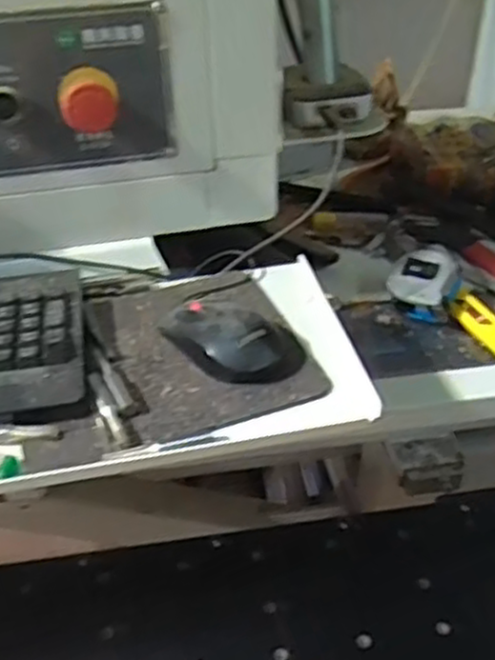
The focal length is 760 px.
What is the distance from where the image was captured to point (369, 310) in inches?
31.04

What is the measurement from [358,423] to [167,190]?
10.95 inches

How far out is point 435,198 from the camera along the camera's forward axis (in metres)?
0.964

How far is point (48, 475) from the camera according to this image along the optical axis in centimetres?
49.2

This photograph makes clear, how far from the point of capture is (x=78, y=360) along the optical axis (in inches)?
21.31

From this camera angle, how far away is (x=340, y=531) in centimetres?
72.5

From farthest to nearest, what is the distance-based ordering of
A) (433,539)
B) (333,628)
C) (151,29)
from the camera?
(433,539), (333,628), (151,29)

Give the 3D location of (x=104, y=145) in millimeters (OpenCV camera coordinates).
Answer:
(-117, -151, 620)

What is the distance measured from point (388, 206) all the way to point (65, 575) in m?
0.562

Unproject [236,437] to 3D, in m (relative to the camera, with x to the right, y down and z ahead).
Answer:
(-0.008, 0.073, 0.513)

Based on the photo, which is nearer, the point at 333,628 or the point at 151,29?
the point at 151,29

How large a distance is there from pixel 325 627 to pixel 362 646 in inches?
1.35

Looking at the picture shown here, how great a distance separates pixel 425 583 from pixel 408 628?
0.156 ft

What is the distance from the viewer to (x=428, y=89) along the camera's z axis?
1987 mm

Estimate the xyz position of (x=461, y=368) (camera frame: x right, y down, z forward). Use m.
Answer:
(0.205, 0.037, 0.730)

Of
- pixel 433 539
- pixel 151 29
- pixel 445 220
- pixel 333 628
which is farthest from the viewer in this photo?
pixel 445 220

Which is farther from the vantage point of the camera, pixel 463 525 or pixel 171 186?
pixel 463 525

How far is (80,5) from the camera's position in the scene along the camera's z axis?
1.847 ft

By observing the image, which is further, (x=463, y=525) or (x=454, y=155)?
(x=454, y=155)

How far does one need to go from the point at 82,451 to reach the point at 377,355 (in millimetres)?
353

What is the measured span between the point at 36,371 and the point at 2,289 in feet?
0.355

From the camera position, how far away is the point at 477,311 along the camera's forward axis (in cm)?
75.4

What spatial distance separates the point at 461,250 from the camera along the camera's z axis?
874 millimetres
